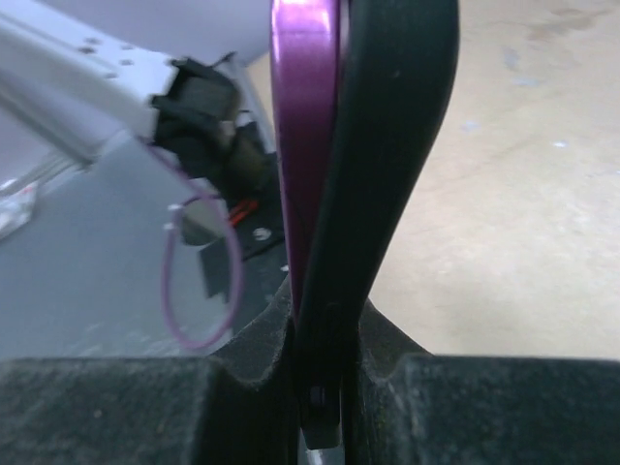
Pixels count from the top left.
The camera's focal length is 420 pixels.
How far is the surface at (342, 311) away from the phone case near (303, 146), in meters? 0.035
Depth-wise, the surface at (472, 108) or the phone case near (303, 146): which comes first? phone case near (303, 146)
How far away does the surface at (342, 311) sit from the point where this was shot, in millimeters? 78
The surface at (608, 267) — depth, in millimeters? 286
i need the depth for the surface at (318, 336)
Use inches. 3.3
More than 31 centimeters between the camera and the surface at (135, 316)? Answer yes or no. yes
